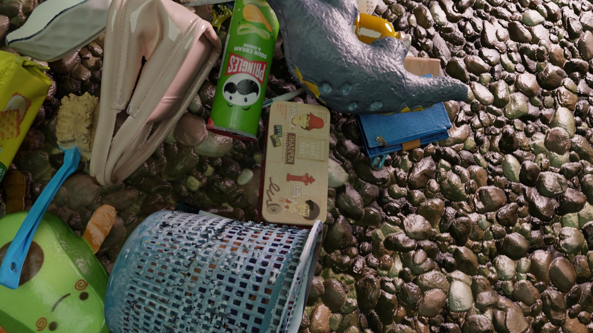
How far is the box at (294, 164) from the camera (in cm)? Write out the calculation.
Edges: (300, 102), (291, 224)
Real span ~ 17.1 cm
Apparent span = sqrt((300 - 291)**2 + (224 - 102)**2) = 122 px
Focal length ~ 430 px
Distance = focal length * real span / apparent span = 430 * 17.1 / 122 = 60.3 cm
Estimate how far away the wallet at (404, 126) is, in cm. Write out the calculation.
Edges: (362, 137), (448, 115)
Real span ~ 13.2 cm
Apparent span = sqrt((448 - 362)**2 + (137 - 115)**2) = 89 px
Distance = focal length * real span / apparent span = 430 * 13.2 / 89 = 63.8 cm
